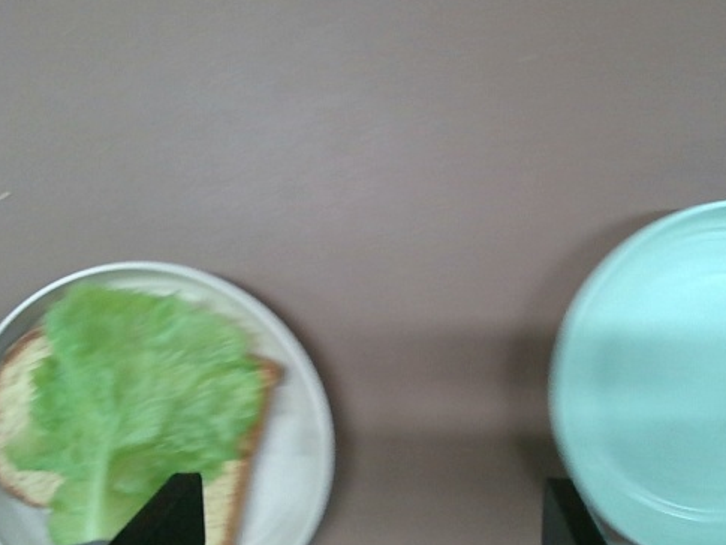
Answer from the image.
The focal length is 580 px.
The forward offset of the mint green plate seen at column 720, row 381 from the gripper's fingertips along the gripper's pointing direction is 15.5 centimetres.
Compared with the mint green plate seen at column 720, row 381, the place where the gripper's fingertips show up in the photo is lower.
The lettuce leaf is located 19.0 centimetres from the end effector's fingertips.
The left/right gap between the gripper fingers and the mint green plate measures 18.2 centimetres right.
